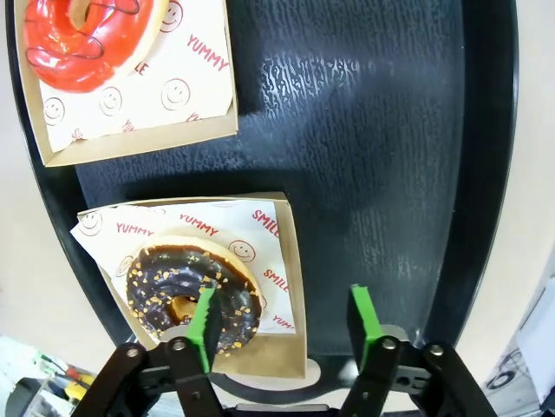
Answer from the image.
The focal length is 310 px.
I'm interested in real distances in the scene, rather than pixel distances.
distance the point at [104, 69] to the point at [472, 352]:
0.348 metres
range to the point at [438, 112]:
0.145 metres
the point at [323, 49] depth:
0.140 metres
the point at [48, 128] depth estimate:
0.151 metres
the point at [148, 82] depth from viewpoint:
0.147 metres
